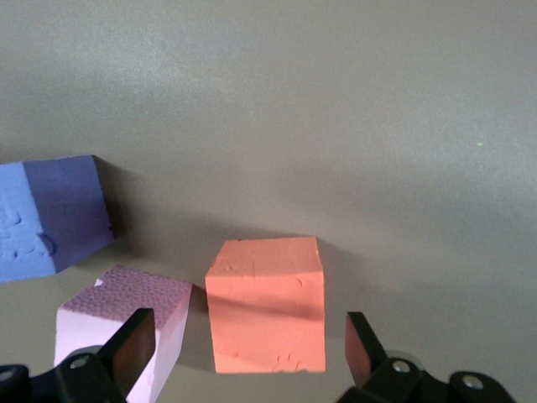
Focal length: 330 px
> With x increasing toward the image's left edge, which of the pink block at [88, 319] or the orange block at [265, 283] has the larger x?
the pink block
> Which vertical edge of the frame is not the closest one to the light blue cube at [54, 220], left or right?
right
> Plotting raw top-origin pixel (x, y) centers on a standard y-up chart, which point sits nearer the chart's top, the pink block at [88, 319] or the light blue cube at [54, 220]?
the pink block
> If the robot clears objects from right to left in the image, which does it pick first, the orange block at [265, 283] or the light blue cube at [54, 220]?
the orange block
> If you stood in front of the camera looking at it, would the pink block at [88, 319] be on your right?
yes
